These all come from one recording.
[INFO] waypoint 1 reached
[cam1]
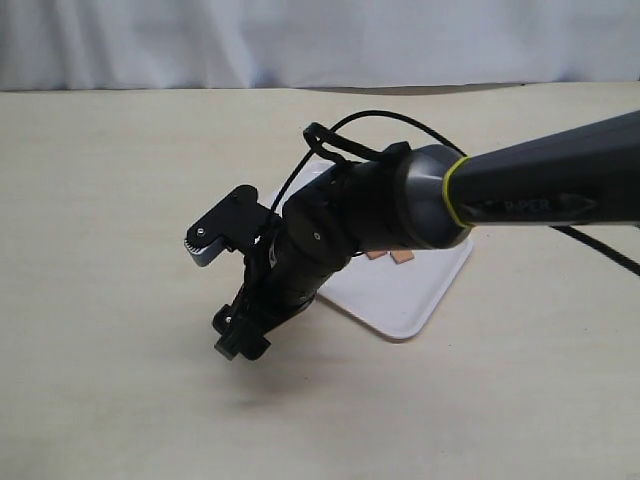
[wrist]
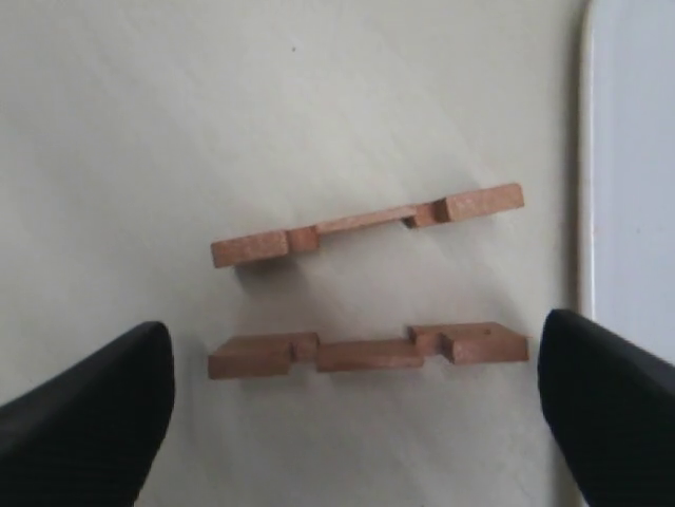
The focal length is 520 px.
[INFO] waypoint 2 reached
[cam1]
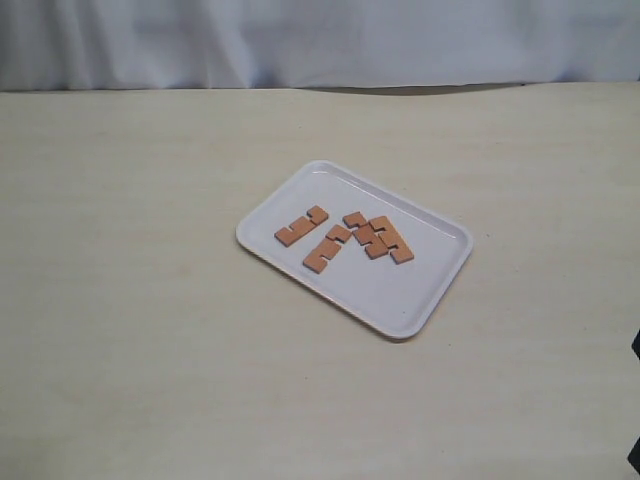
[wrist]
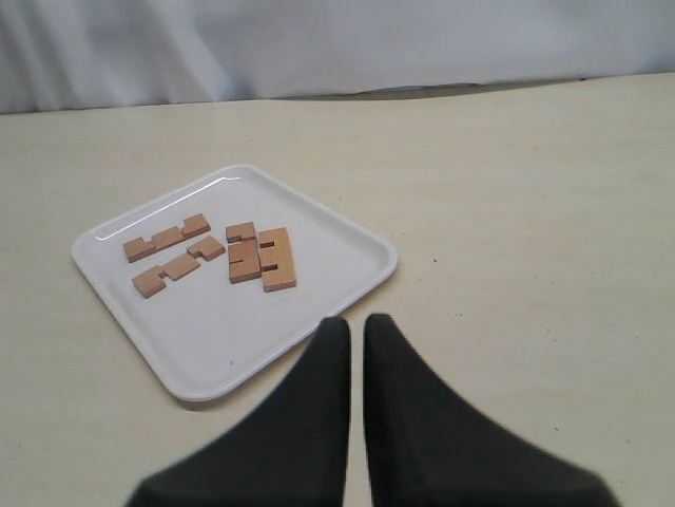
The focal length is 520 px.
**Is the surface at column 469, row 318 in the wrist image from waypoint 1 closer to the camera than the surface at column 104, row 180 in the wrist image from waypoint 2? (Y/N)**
Y.

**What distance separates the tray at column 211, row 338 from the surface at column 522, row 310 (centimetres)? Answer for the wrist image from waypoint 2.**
22.0 cm.

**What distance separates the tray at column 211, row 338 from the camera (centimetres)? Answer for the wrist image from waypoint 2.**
37.8 cm.

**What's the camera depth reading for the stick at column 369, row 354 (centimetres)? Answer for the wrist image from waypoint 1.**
13.2 cm.

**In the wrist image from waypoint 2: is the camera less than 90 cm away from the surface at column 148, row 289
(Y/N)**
Y.

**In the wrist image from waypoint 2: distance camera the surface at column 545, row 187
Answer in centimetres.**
47.6 cm.

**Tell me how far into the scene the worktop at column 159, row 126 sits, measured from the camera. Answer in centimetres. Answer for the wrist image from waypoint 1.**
14.4 cm.

